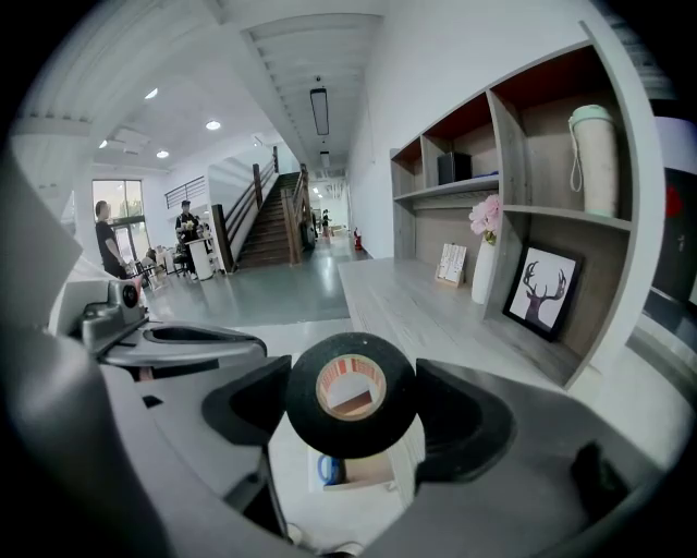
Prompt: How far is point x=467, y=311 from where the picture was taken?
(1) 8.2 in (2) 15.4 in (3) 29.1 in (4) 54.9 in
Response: 2

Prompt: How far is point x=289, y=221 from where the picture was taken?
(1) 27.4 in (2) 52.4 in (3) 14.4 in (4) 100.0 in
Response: 4

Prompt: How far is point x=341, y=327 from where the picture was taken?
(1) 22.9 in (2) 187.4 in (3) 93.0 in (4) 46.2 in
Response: 4

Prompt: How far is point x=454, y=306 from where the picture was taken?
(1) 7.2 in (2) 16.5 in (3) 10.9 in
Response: 2

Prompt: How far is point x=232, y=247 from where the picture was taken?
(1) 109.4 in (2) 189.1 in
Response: 1

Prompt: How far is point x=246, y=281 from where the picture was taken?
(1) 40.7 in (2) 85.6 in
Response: 2

